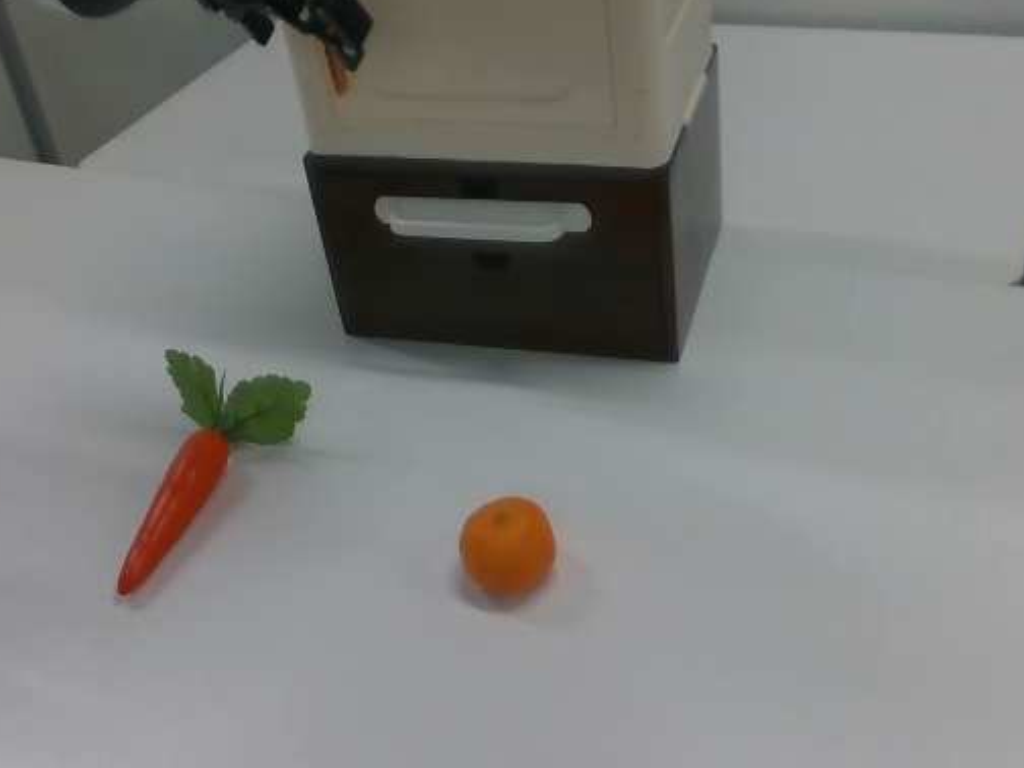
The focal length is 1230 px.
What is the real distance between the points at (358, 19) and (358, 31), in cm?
1.0
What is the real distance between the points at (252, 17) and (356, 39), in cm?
11.9
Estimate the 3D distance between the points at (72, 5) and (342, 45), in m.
0.27
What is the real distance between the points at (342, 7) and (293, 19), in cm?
4.1
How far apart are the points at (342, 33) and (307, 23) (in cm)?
3.0
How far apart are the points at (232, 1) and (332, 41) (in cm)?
8.9
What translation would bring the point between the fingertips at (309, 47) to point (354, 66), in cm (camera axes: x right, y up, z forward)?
4.0, -1.9, -2.3
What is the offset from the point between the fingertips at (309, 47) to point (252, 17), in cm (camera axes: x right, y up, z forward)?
-4.5, 2.3, -0.9
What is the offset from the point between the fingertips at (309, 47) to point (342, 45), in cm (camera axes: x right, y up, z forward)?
3.3, -0.8, -4.9
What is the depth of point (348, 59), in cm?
98.8
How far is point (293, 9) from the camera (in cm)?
93.4
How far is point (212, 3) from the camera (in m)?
0.99
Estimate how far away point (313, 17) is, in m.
0.95
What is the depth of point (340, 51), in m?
0.97
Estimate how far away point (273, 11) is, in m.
0.93
